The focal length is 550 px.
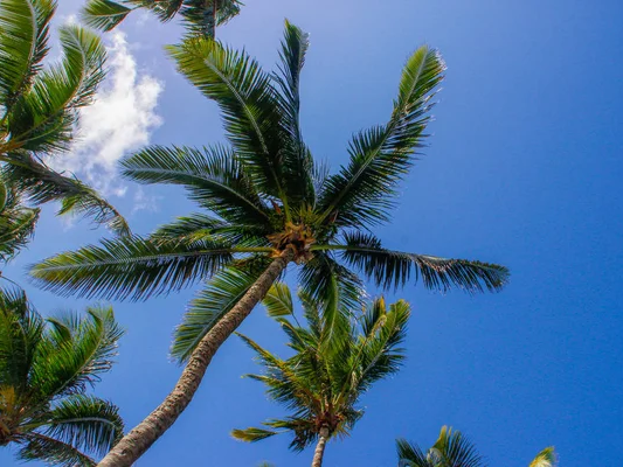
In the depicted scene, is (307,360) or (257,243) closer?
(257,243)

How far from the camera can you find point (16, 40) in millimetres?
9050

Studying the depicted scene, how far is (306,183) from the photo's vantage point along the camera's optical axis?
1021 cm

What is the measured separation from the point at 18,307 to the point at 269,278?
4699 mm

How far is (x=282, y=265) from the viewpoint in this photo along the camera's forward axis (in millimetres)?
9249

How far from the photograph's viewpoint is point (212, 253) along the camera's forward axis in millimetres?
9811

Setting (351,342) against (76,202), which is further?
(351,342)

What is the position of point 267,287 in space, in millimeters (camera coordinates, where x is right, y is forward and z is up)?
(-697, 8687, -854)

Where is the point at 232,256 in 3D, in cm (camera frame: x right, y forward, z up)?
(-145, 1008, -42)

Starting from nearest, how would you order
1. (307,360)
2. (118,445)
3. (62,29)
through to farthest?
1. (118,445)
2. (62,29)
3. (307,360)

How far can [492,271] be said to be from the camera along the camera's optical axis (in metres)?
9.69

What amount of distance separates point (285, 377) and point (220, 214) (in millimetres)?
4578

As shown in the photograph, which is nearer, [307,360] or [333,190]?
[333,190]

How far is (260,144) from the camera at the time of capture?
9921 mm

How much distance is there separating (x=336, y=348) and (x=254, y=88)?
18.1 feet

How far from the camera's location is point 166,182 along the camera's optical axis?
389 inches

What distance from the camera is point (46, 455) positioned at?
10.2 metres

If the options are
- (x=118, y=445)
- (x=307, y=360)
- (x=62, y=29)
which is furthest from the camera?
(x=307, y=360)

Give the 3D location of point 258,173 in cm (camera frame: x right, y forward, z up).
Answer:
(-97, 1019, 111)

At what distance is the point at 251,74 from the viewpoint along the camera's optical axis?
9507mm

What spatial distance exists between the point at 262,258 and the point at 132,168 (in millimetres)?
2775

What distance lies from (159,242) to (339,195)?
3.35m

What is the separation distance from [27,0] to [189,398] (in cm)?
709
